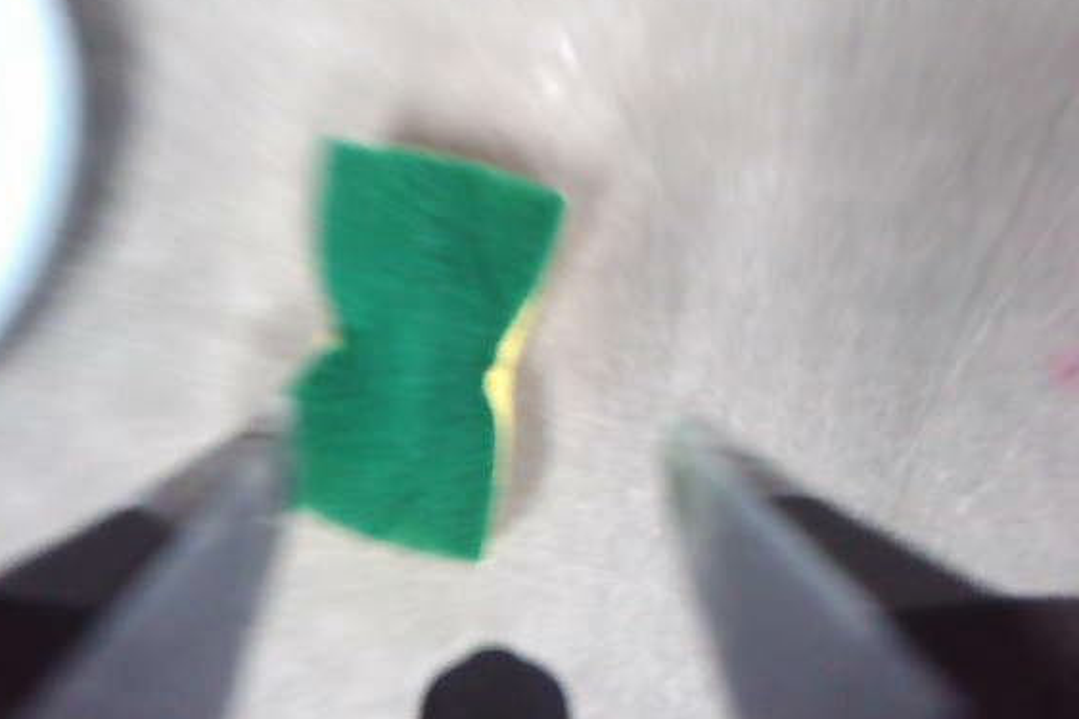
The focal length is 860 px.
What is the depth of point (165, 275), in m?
0.270
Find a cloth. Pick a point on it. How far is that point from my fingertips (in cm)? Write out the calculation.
Where the fingertips would meet: pixel (480, 427), depth ≈ 13.4 cm
Cloth: pixel (418, 342), depth ≈ 22.0 cm
Ahead = object depth - fingertip depth = 22.0 - 13.4 = 8.6 cm
Right of the fingertips ≈ -1.6 cm
Down from the fingertips ≈ -0.5 cm
Straight-line distance = sqrt(ahead^2 + right^2 + down^2) = sqrt(8.6^2 + (-1.6)^2 + (-0.5)^2) = 8.8 cm
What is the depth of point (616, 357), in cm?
24.8
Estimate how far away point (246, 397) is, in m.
0.262
